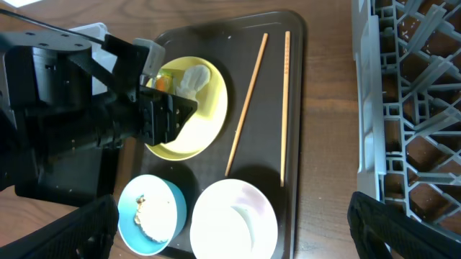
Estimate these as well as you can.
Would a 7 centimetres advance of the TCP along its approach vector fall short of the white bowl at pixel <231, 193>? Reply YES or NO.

YES

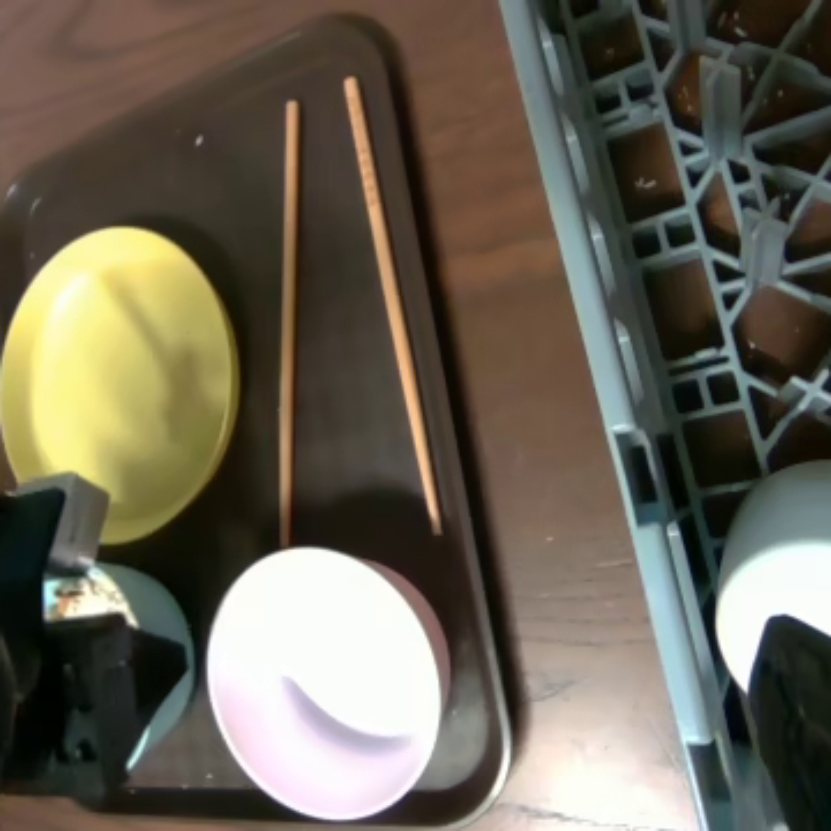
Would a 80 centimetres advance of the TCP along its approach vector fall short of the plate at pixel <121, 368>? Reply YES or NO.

NO

